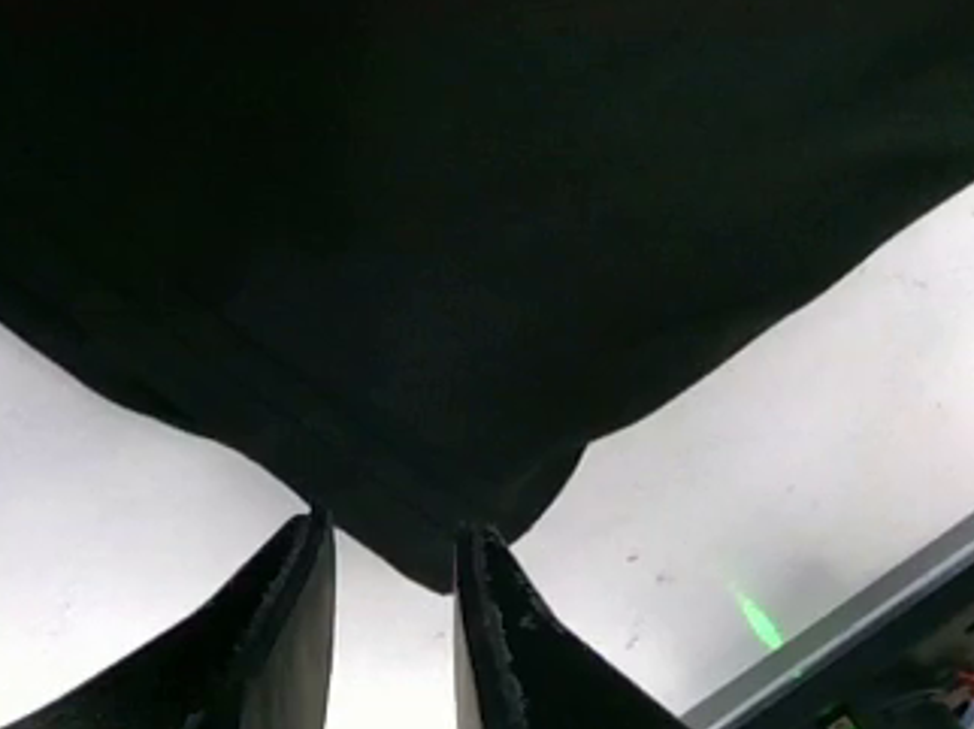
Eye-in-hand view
The dark fabric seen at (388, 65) within 1 inch of the fingers' ends? (Y/N) N.
